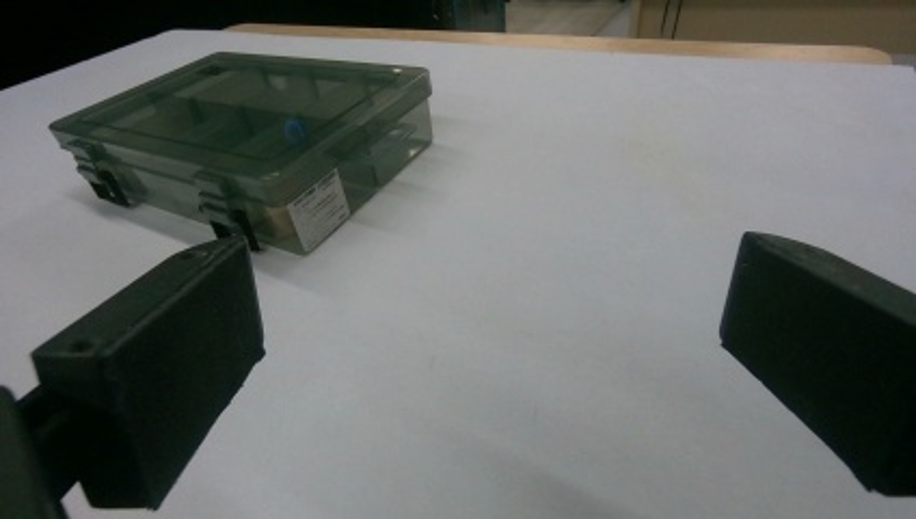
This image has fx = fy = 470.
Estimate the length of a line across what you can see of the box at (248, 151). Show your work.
True size ≈ 21.3 cm
Edges: (54, 137), (407, 164)
Size in the image = √((407 - 54)² + (164 - 137)²) = 354 px
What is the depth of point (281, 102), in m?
0.296
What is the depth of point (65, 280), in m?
0.241
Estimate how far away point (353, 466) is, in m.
0.148
